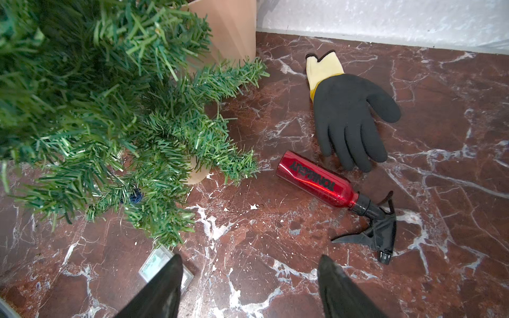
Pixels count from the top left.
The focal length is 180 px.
> Depth reading at the glove seen at <340, 92>? Round it.
13 inches
> what in-plane offset gets the end effector aligned with the glove seen at <340, 92> in the wrist cam view
Round it.
right 7 inches, up 2 inches
